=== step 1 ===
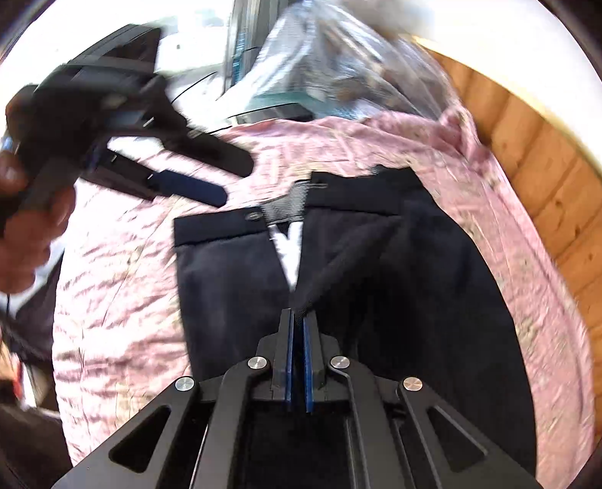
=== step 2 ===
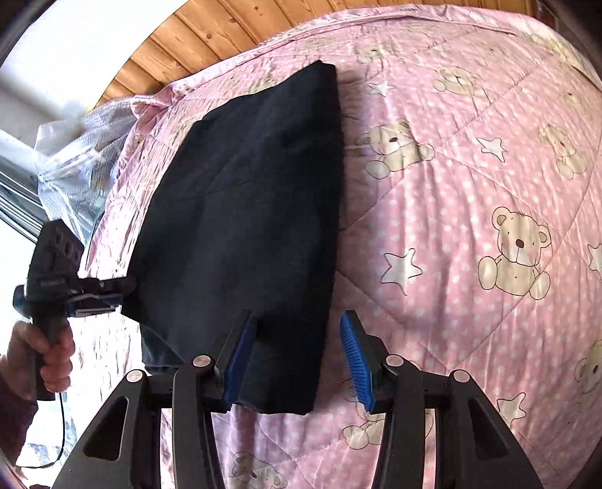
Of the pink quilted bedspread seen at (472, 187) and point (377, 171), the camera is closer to the pink quilted bedspread seen at (472, 187).
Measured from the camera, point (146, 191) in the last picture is 0.385 metres away.
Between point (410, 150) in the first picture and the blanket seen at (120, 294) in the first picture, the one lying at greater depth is point (410, 150) in the first picture.
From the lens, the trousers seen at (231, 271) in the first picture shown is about 0.218 metres away.
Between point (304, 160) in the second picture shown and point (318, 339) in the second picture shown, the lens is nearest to point (318, 339) in the second picture shown.
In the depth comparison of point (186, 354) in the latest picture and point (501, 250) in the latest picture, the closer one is point (501, 250) in the latest picture.
